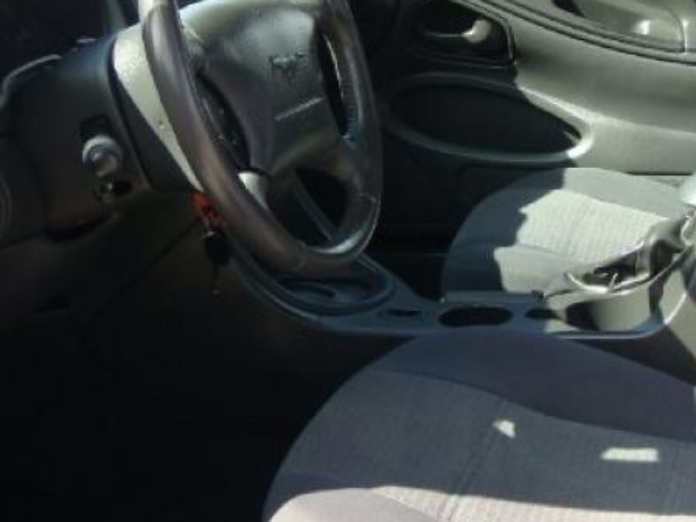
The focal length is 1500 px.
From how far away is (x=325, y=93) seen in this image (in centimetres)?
212

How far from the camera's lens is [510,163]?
11.1 feet

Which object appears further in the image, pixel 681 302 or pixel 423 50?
pixel 423 50

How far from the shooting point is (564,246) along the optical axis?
9.03 feet

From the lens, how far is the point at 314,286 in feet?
8.13

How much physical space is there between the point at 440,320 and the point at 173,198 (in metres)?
0.48

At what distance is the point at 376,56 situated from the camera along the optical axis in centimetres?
347

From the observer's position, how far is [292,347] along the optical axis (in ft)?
7.77

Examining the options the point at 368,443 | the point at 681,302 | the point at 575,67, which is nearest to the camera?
the point at 368,443

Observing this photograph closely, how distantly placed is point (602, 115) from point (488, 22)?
1.12 feet

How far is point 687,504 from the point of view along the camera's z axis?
1.69 meters

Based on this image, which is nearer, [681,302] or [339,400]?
[339,400]

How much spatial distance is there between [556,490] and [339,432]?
270mm

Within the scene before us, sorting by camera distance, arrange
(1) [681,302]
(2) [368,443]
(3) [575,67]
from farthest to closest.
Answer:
1. (3) [575,67]
2. (1) [681,302]
3. (2) [368,443]

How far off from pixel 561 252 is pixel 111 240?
35.9 inches

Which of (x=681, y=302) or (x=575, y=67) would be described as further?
(x=575, y=67)

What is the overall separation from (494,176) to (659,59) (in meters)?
0.45

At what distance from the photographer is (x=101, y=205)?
193cm

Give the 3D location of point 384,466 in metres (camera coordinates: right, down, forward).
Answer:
(0.04, 0.24, 1.72)

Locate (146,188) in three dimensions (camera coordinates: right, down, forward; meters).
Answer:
(-0.26, -0.09, 1.90)

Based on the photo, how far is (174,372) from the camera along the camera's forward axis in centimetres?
240

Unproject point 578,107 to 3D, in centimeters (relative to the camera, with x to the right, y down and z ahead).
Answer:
(53, -35, 340)

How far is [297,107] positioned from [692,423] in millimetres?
662
